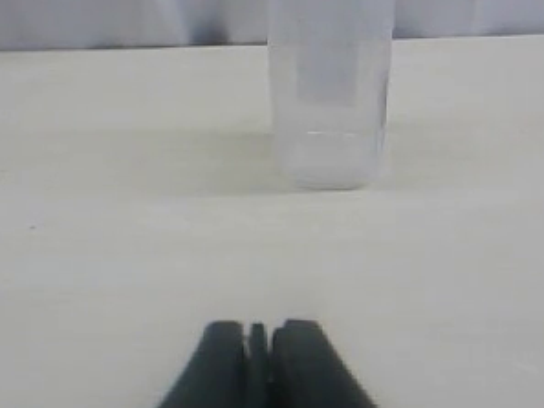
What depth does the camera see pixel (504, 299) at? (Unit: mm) 429 mm
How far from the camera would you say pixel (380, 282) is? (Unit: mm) 442 mm
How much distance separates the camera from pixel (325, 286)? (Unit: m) 0.440 m
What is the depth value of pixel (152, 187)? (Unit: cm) 51.9 cm
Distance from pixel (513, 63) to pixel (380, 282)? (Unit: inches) 10.8 in
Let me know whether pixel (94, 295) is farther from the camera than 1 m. No
